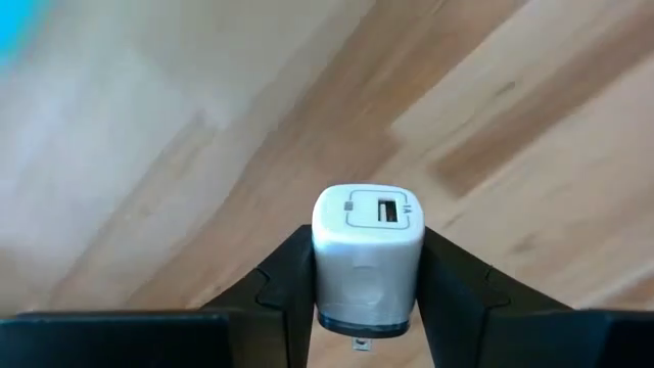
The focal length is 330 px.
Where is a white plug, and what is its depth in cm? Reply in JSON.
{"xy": [369, 216], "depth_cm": 8.8}
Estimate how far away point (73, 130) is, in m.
0.13
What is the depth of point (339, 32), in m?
0.12
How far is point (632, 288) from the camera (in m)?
0.15
